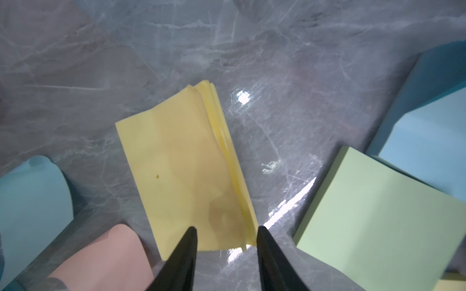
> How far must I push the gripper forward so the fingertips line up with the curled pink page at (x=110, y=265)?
About 1.3 cm, forward only.
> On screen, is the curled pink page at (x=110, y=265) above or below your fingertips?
In the image, the curled pink page at (x=110, y=265) is below the fingertips.
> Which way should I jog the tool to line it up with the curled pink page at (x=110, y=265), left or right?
I'm going with left.
